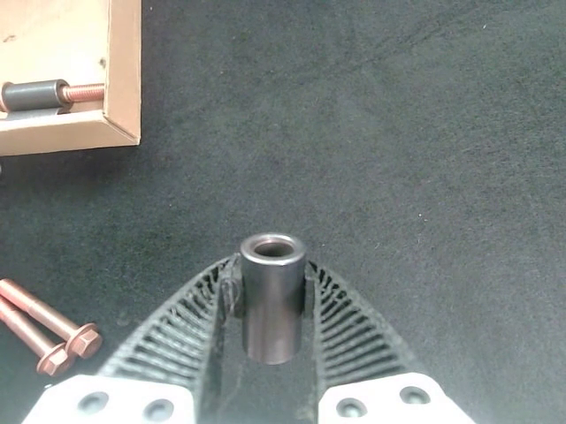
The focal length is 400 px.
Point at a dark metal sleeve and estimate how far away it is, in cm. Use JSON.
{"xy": [271, 308], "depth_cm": 11.9}
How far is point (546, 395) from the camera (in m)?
0.204
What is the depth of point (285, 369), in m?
0.224
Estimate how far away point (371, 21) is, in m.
0.253
